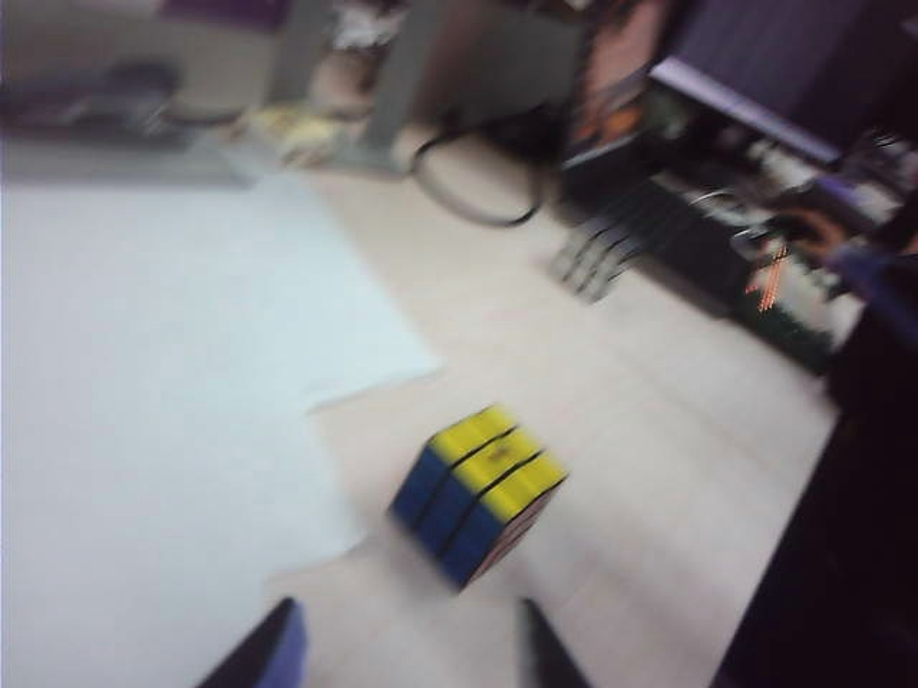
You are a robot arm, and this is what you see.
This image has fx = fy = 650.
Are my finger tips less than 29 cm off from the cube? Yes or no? yes
